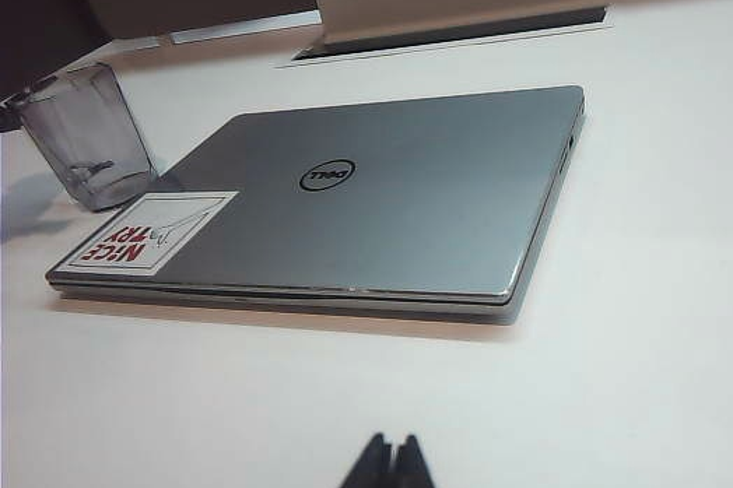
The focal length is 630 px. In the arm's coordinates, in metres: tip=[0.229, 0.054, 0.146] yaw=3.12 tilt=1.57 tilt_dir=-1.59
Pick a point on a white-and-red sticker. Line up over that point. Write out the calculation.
White-and-red sticker: pixel (141, 239)
Where the gripper would land: below the image
Offset right in the image ≈ -0.235 m
Offset up in the image ≈ 0.287 m
Image right, in the arm's axes = (cos(yaw), sin(yaw)) = (cos(3.12), sin(3.12)) = (-1.000, 0.022)
Image up, in the arm's axes = (-sin(yaw), cos(yaw)) = (-0.022, -1.000)
Move = offset right * image right + offset up * image up = -0.235 * (-1.000, 0.022) + 0.287 * (-0.022, -1.000) = (0.229, -0.292) m
Target = tip + move = (0.229, 0.054) + (0.229, -0.292) = (0.458, -0.238) m
Distance to move = sqrt(0.229^2 + (-0.292)^2) = 0.371 m
Lined up already (within 0.02 m)? 0.371 >= 0.02, so no
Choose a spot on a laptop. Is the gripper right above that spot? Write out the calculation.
Laptop: pixel (406, 207)
Where the gripper would land: below the image
Offset right in the image ≈ -0.050 m
Offset up in the image ≈ 0.263 m
Image right, in the arm's axes = (cos(yaw), sin(yaw)) = (cos(3.12), sin(3.12)) = (-1.000, 0.022)
Image up, in the arm's axes = (-sin(yaw), cos(yaw)) = (-0.022, -1.000)
Move = offset right * image right + offset up * image up = -0.050 * (-1.000, 0.022) + 0.263 * (-0.022, -1.000) = (0.044, -0.264) m
Target = tip + move = (0.229, 0.054) + (0.044, -0.264) = (0.273, -0.210) m
Distance to move = sqrt(0.044^2 + (-0.264)^2) = 0.268 m
Lined up (within 0.02 m)? 0.268 >= 0.02, so no
